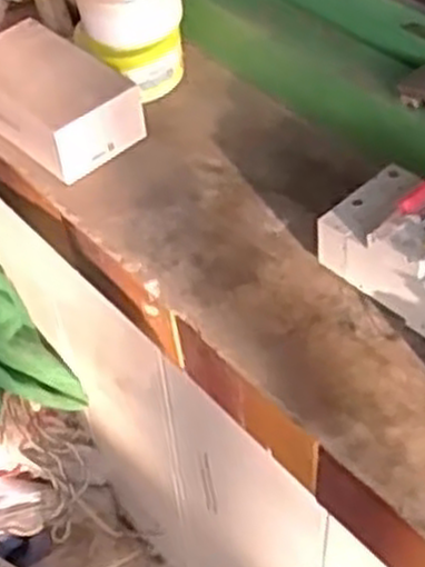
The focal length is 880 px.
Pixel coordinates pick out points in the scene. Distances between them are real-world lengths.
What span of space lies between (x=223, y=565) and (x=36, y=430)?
14.81 inches

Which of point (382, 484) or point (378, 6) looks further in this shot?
point (378, 6)

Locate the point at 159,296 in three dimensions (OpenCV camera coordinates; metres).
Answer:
(-0.040, 0.010, 0.656)

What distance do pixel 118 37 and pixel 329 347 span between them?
13.56 inches

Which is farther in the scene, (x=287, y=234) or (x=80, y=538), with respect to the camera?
(x=80, y=538)

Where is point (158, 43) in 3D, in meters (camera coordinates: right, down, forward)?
(-0.048, -0.211, 0.777)

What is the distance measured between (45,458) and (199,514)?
0.26 metres

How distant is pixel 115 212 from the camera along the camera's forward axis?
2.363ft

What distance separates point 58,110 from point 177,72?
13.6 cm

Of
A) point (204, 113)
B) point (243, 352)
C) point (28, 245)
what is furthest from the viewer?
point (28, 245)

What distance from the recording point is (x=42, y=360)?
3.976 ft

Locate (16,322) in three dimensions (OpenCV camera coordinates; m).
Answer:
(-0.269, 0.054, 1.193)

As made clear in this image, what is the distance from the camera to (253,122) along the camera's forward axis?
0.77 m

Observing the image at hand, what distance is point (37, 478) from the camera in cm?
132.6

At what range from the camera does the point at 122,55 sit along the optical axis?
2.548ft

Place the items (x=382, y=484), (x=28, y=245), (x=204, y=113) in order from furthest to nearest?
1. (x=28, y=245)
2. (x=204, y=113)
3. (x=382, y=484)

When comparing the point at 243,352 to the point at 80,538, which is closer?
the point at 243,352

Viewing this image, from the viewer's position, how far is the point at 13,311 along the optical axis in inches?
47.38

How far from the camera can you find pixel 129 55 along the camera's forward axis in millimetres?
777

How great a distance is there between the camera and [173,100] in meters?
0.82

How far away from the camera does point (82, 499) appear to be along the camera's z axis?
1.38m

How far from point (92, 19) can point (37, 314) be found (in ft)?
2.20

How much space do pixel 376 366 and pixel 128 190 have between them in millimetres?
270
